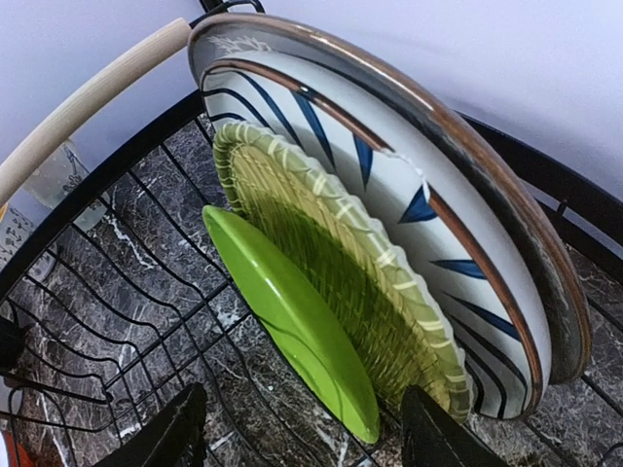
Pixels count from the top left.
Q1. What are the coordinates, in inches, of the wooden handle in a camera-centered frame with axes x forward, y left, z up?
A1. [6.3, 3.1, 4.4]

